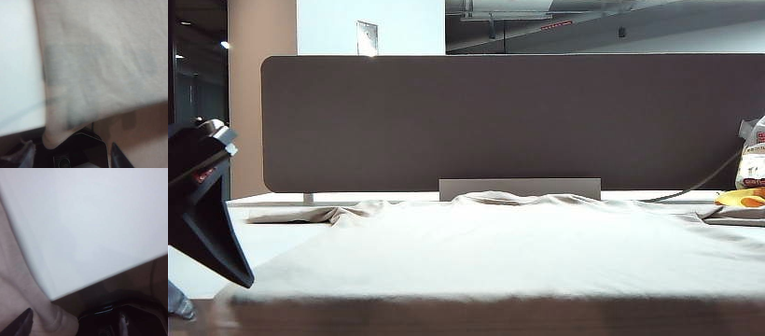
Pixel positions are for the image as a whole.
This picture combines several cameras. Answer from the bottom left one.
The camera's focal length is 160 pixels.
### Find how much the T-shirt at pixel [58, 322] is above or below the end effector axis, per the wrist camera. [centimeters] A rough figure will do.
In the wrist camera image, the vertical offset of the T-shirt at pixel [58, 322] from the gripper's pointing line is 2 cm down.

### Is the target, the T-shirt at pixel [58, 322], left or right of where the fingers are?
Relative to my fingers, the T-shirt at pixel [58, 322] is on my left.

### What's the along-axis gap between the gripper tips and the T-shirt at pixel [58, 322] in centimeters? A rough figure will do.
The T-shirt at pixel [58, 322] lies ahead of the gripper tips, along the gripper axis, by 1 cm.

